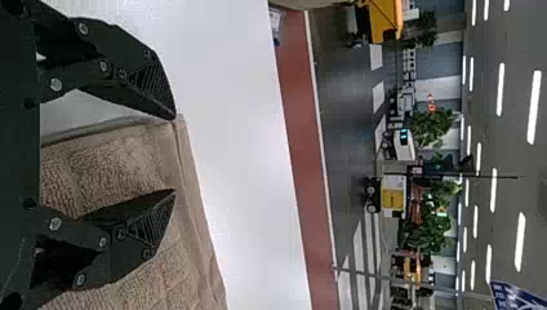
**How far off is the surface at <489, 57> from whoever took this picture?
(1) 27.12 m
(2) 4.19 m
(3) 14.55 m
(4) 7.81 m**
4

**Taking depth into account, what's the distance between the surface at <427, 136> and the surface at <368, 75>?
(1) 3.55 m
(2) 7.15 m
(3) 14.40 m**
1

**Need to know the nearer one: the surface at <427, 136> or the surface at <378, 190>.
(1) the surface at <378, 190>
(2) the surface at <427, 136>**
1

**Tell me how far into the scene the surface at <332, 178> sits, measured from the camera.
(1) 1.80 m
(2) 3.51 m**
2

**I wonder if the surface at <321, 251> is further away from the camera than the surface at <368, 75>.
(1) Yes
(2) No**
2

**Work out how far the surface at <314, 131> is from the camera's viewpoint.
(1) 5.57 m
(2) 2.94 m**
2

